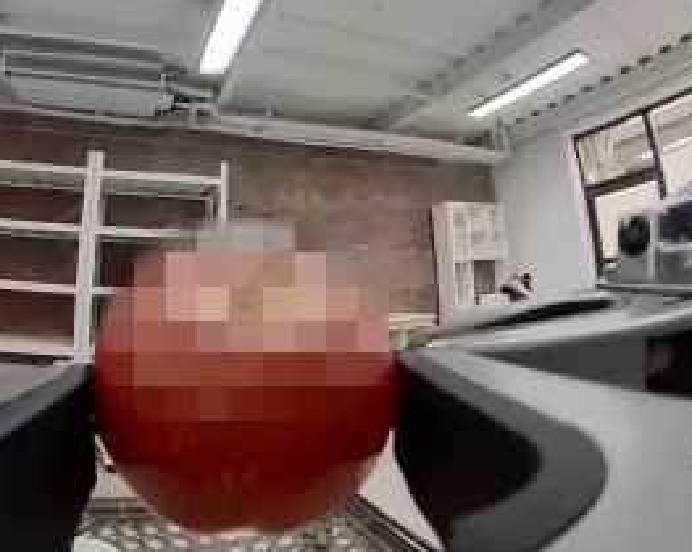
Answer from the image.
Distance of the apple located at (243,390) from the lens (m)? The picture puts the apple located at (243,390) at a depth of 0.11 meters.
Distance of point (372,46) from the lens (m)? The picture puts point (372,46) at a depth of 2.69 meters.
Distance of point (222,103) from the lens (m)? The picture puts point (222,103) at a depth of 2.95 meters.
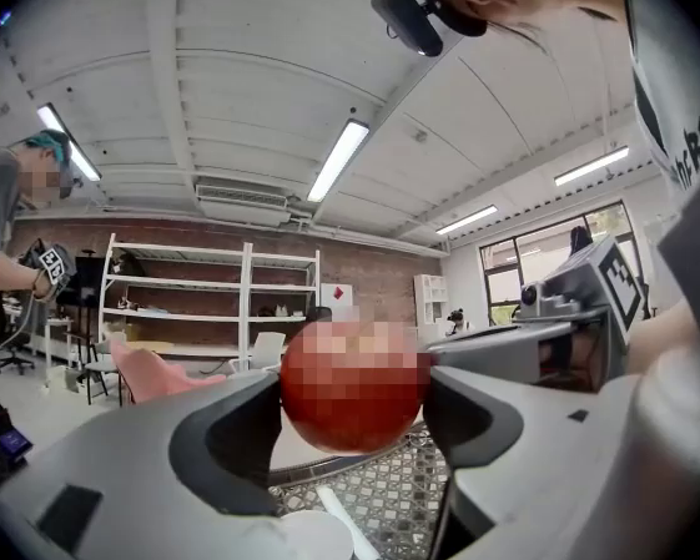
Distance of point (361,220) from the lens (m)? The picture puts point (361,220) at a depth of 3.45 meters.
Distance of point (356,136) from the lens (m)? The picture puts point (356,136) at a depth of 1.32 meters.
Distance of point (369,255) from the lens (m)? The picture puts point (369,255) at a depth of 3.86 meters.
